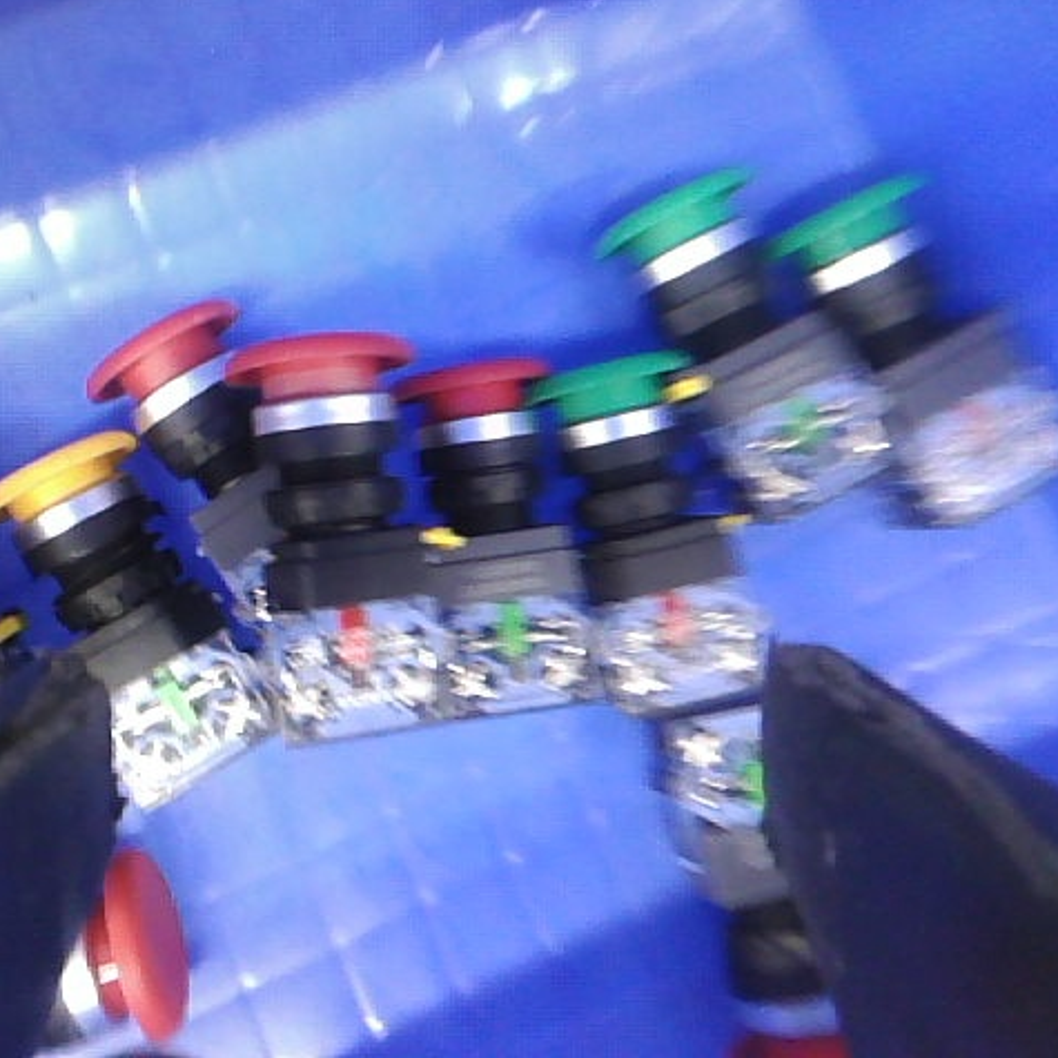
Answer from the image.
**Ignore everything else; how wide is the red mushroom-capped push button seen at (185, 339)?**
about 1.1 centimetres

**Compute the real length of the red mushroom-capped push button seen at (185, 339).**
about 3.7 centimetres

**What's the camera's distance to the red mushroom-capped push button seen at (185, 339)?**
about 23.4 centimetres

